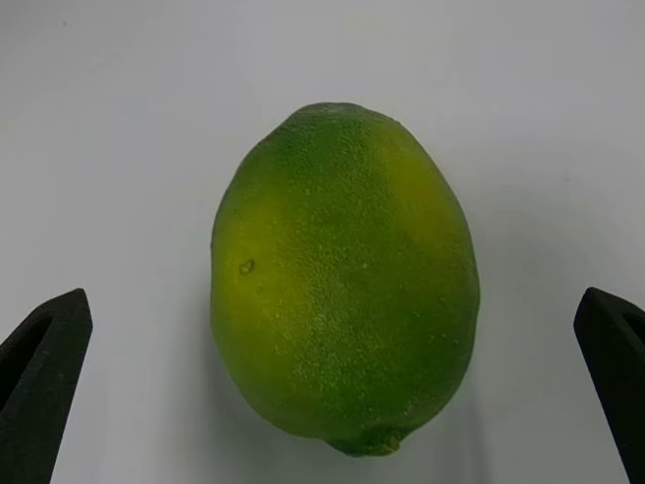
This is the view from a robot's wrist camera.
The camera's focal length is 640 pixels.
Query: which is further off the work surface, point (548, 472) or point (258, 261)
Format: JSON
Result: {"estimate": "point (258, 261)"}
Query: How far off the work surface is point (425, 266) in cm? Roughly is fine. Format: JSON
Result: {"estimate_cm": 7}
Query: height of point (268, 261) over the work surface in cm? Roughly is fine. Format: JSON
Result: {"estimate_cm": 7}
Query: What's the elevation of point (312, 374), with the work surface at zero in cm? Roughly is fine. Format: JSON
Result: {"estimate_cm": 6}
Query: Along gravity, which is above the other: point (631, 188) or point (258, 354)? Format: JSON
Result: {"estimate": "point (258, 354)"}
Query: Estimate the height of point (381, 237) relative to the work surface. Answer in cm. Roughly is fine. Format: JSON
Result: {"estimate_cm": 7}
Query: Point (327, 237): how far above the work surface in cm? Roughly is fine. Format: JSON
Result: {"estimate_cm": 7}
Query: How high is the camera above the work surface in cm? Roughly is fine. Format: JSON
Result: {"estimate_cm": 19}
